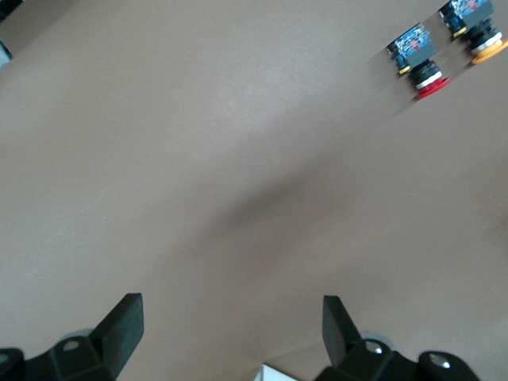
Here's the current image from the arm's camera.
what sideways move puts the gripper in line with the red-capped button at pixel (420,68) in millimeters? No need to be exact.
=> 208 mm to the right
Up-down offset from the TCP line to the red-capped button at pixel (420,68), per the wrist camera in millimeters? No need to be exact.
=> 182 mm up
